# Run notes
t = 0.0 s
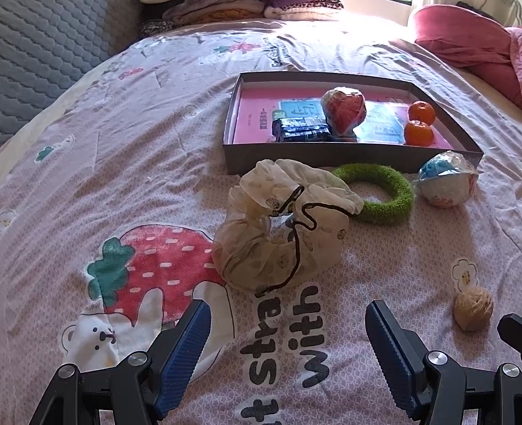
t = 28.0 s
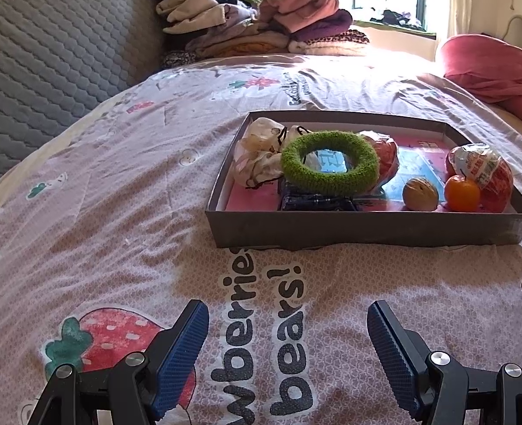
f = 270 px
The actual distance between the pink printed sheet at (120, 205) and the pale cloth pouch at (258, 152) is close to 0.148 m.
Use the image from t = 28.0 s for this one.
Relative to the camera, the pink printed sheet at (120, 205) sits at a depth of 0.251 m.
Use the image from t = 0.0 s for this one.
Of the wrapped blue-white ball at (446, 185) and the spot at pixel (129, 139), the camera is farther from the spot at pixel (129, 139).
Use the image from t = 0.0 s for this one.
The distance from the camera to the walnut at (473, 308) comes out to 0.132 m.
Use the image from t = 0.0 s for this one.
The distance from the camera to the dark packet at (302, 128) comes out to 0.257 m.
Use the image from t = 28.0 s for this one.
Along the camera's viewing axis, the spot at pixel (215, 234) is 0.198 m out.
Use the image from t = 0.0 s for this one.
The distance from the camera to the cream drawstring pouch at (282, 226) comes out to 0.167 m.
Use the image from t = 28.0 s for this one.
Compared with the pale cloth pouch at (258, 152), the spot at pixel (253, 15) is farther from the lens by 0.892 m.
